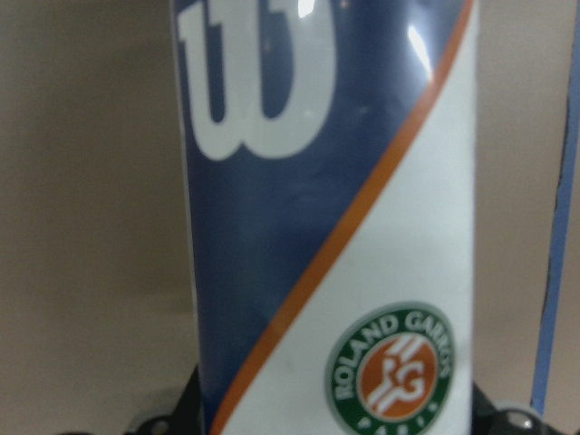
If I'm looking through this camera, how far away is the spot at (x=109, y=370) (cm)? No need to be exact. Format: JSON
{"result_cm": 14}
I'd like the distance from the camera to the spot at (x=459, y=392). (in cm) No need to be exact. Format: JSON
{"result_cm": 10}
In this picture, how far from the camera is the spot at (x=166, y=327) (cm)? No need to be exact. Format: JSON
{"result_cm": 15}
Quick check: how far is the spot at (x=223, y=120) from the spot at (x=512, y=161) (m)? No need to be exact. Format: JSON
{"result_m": 0.16}
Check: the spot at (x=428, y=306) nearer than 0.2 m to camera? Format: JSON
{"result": true}
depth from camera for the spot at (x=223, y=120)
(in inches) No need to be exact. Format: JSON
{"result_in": 3}
